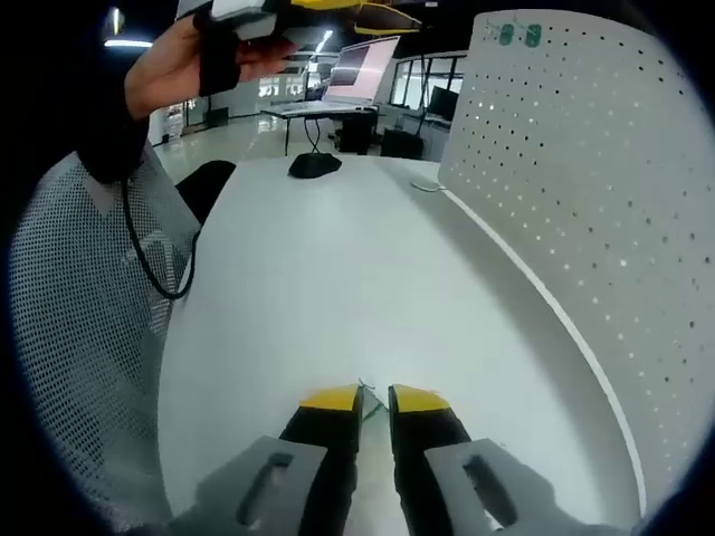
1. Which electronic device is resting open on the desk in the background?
A laptop
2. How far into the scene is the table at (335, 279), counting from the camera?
20.3 centimetres
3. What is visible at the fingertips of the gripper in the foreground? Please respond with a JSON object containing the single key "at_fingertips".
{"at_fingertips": "a thin, green, strand-like item"}
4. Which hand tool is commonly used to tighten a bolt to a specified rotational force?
A torque wrench
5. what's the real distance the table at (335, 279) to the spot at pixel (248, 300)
7.7 centimetres
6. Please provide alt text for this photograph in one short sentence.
A gripper with yellow-tipped fingers reaches over a white table beside a perforated board in a bright indoor workspace.
